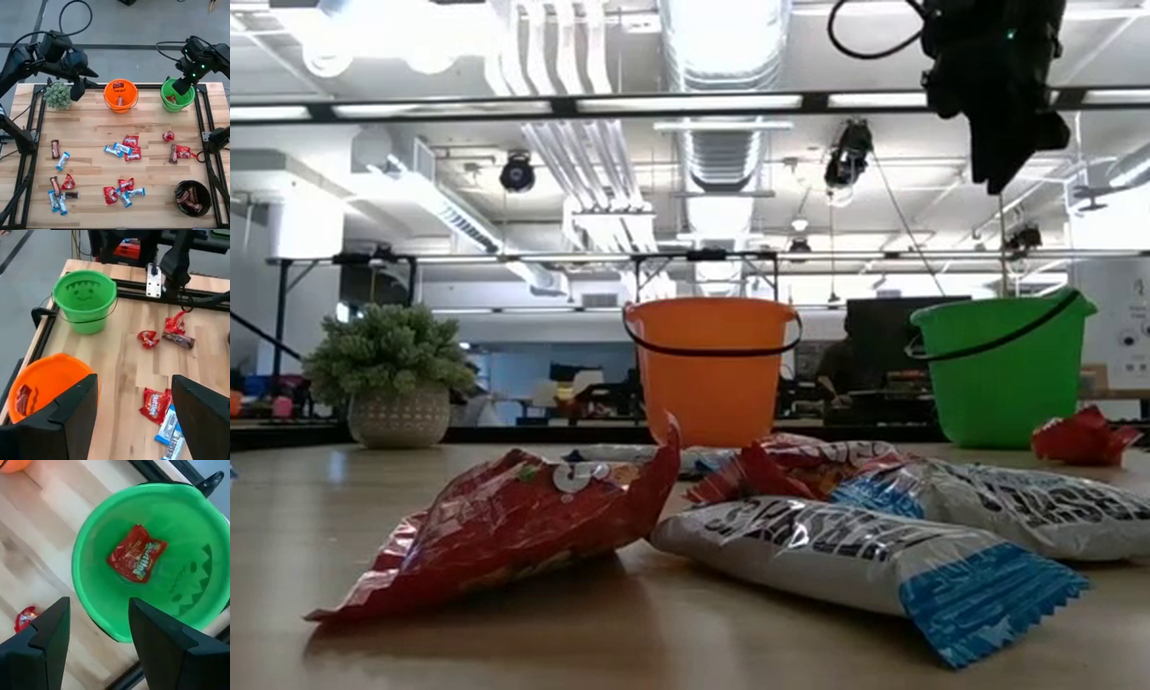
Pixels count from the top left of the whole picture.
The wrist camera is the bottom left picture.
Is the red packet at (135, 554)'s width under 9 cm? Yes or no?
yes

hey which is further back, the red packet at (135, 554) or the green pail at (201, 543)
the red packet

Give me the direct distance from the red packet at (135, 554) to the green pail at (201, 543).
4.0 in

